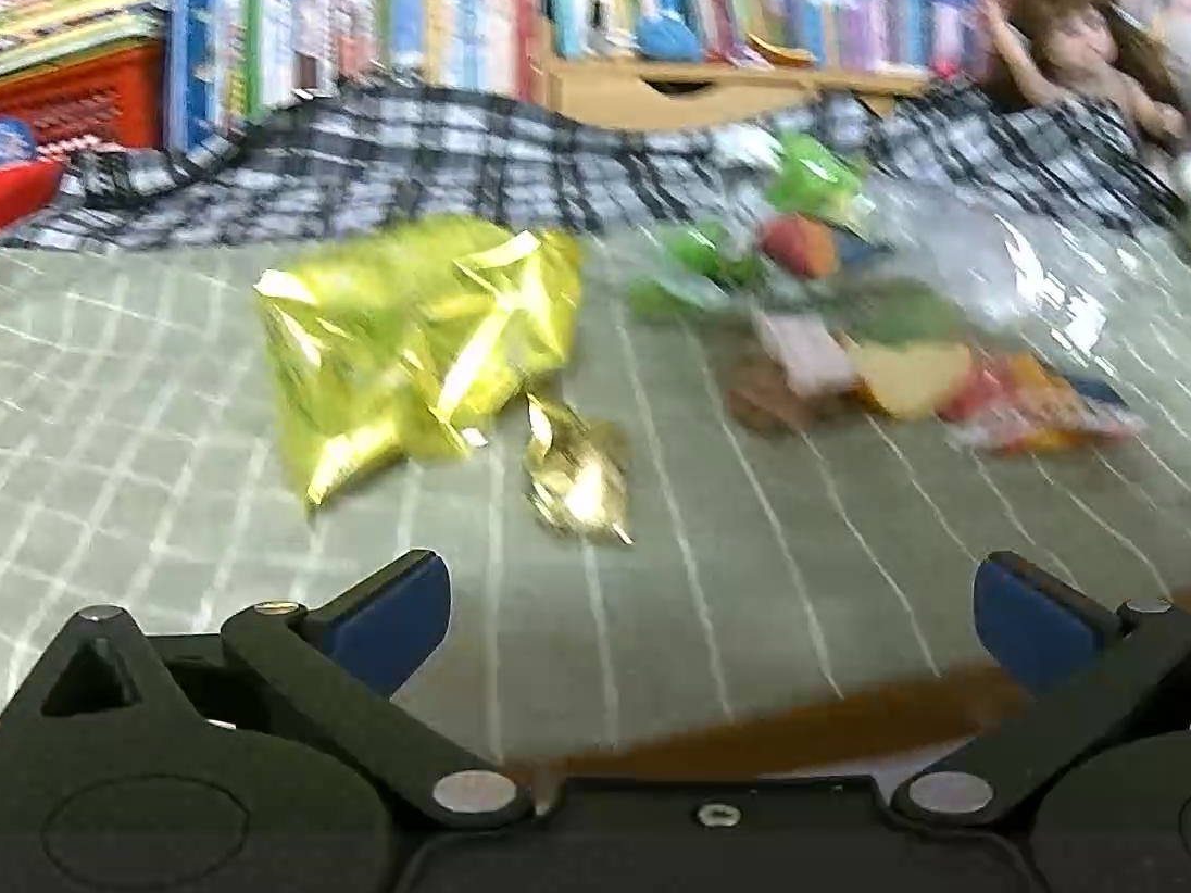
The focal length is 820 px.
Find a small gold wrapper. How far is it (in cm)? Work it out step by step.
Position in the image: (577, 481)
Edges: (527, 473), (625, 466)
Apparent size = sqrt((625 - 527)**2 + (473 - 466)**2) = 98 px
Real size ~ 3.3 cm
Depth = focal length * real size / apparent size = 820 * 3.3 / 98 = 27.6 cm
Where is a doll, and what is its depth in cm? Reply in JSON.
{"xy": [1081, 46], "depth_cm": 65.7}
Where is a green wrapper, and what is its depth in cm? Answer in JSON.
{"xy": [810, 180], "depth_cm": 42.0}
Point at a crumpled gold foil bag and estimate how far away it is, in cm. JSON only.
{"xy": [408, 339], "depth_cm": 27.1}
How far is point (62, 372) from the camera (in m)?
0.301
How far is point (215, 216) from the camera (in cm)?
51.5
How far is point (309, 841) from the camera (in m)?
0.049
